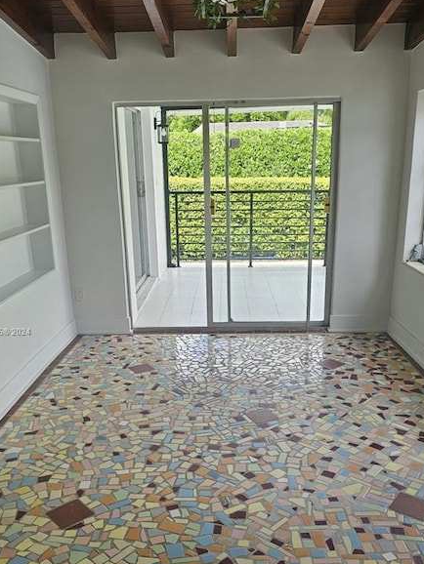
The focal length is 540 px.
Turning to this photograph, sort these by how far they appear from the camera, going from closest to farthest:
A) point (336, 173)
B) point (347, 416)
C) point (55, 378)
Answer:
point (347, 416) < point (55, 378) < point (336, 173)

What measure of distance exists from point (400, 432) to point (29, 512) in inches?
80.0

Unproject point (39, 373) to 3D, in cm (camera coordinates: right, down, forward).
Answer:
(-130, 69, 404)

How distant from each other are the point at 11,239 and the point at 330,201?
2663 mm

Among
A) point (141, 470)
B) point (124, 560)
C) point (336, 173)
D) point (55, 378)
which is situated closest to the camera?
point (124, 560)

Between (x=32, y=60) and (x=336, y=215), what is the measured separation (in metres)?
2.70

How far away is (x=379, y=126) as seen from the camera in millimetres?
4591

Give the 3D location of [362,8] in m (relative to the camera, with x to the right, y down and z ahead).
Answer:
(1.10, -1.99, 4.15)

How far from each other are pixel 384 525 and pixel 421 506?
243 mm

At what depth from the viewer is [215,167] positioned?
4841 mm

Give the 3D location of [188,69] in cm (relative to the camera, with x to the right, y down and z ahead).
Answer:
(-19, -171, 458)

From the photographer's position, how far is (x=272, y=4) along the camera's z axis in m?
2.96

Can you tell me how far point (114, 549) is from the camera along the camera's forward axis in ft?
7.02

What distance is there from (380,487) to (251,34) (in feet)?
11.7

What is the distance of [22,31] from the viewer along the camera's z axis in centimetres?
392

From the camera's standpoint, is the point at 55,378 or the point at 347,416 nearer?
the point at 347,416

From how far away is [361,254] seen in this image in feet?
15.8

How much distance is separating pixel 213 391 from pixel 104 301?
176 centimetres

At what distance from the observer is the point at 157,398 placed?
3574 millimetres

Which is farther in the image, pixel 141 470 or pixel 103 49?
pixel 103 49

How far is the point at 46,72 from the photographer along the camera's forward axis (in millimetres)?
4563

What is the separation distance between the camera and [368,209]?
4.73 metres

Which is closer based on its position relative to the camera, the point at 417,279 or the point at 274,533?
the point at 274,533
